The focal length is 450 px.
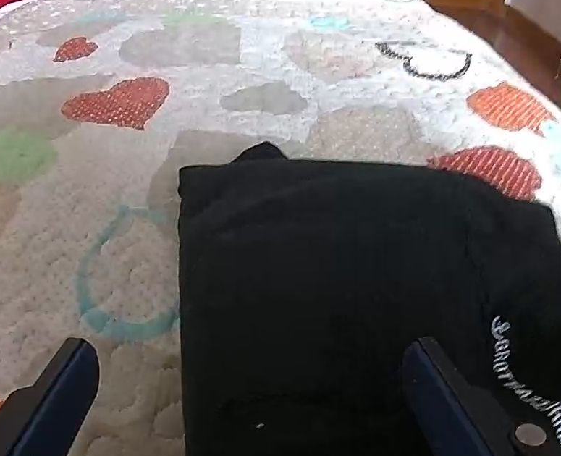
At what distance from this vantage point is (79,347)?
10.1 cm

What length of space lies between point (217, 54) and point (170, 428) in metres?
0.356

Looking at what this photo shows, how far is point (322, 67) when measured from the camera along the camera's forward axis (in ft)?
1.342

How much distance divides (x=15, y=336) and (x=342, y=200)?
17.0cm

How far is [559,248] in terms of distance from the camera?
0.642 feet

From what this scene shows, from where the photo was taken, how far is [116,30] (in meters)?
0.443

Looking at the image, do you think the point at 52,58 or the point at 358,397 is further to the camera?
the point at 52,58

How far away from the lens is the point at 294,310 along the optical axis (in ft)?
0.521

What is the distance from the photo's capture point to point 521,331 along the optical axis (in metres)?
0.165

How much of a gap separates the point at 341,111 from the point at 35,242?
0.244m

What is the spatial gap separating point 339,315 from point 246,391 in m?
0.044

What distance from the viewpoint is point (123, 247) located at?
23.1 cm

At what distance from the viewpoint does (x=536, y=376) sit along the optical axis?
0.148 metres

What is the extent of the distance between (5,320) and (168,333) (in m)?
0.085

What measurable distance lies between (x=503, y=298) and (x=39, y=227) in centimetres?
24.7

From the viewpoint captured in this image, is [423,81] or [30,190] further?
[423,81]

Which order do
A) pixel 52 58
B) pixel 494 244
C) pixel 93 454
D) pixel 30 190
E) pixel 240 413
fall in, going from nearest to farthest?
pixel 240 413
pixel 93 454
pixel 494 244
pixel 30 190
pixel 52 58

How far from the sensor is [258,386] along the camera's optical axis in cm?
13.6

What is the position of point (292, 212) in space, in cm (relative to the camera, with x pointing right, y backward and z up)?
(0.5, -19.9, 0.7)

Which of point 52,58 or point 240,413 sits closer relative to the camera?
point 240,413

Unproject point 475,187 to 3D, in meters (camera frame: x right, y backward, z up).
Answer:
(0.098, -0.210, 0.020)

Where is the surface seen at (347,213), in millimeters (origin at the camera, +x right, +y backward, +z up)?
(29, -196, 7)

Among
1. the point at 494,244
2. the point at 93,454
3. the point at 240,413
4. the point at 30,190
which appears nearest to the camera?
the point at 240,413
